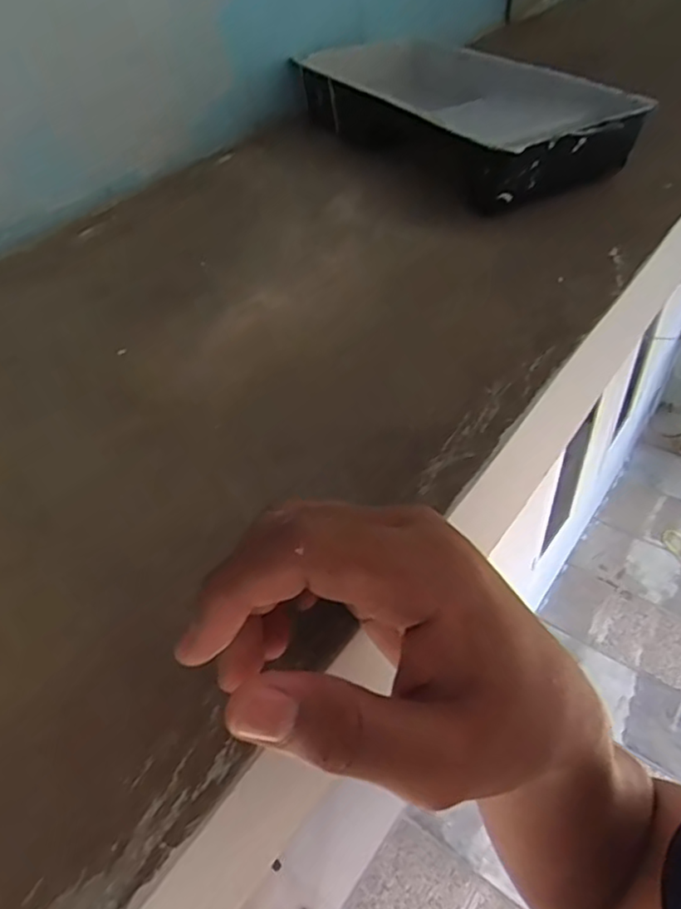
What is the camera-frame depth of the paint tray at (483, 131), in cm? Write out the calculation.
Opposite edges: (292, 62), (628, 159)
Real span parallel to the image plane ≈ 30.3 cm
Span in the image = sqrt((628 - 292)^2 + (159 - 62)^2) = 350 px
Focal length ≈ 620 px
Distance = focal length * real span / span in the image = 620 * 30.3 / 350 = 53.7 cm
